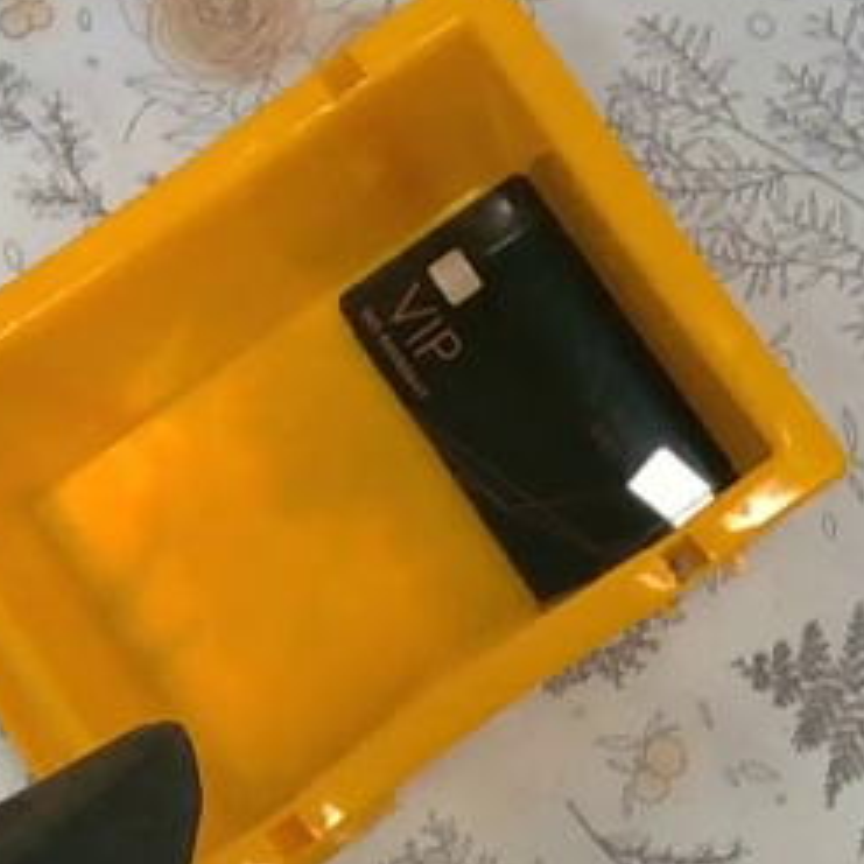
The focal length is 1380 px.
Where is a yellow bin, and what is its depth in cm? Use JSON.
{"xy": [155, 494], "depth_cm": 33.2}
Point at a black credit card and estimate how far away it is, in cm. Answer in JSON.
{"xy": [519, 369], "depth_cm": 31.9}
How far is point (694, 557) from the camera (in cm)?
24.9
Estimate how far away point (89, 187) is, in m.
0.338
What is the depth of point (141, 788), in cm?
13.0
